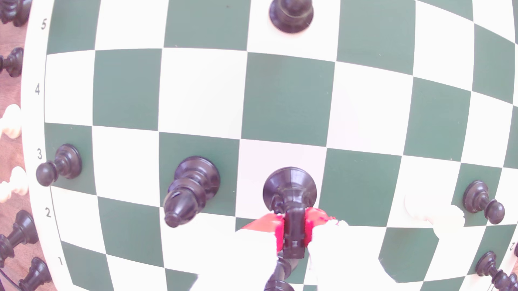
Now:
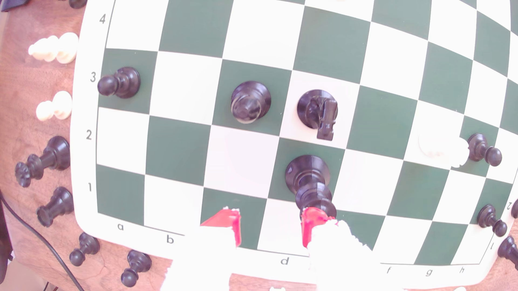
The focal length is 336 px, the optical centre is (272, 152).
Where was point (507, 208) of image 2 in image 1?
[509, 249]
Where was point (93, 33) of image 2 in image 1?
[32, 104]
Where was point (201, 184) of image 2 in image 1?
[162, 265]
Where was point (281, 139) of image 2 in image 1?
[238, 219]
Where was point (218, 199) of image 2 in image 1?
[181, 279]
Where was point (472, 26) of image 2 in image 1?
[469, 45]
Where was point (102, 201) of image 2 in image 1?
[75, 274]
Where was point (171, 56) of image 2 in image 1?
[106, 132]
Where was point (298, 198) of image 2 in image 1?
out of view
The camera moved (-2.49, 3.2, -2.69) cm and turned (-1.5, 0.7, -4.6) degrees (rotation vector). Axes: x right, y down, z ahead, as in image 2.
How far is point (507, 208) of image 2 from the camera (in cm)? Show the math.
Match in image 1: (509, 249)
Lens distortion: too large to triangulate
Depth ≈ 19.4 cm
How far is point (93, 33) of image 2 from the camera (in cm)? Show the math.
Match in image 1: (32, 104)
Lens distortion: too large to triangulate
Depth ≈ 16.0 cm
